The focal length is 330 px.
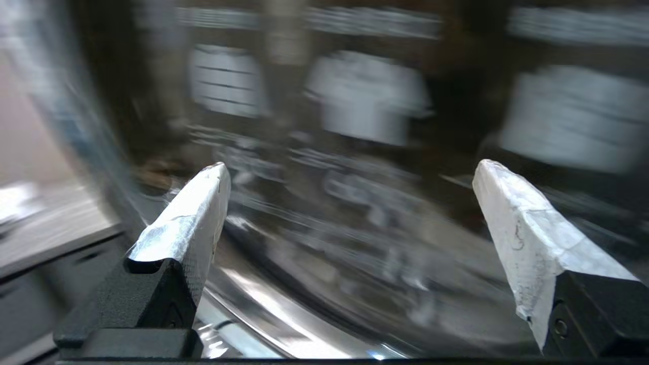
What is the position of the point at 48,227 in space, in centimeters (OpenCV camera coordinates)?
(-96.7, 15.8, 115.5)

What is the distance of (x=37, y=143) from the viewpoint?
1.333 metres

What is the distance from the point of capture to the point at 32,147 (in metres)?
1.329

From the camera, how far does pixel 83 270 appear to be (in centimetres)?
120.8

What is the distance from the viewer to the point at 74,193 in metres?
1.353

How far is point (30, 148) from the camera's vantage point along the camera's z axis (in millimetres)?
1324

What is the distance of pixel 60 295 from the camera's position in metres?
1.164

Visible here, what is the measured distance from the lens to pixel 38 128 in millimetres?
1319

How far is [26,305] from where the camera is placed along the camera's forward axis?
110.5 cm

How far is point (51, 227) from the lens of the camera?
3.792 feet
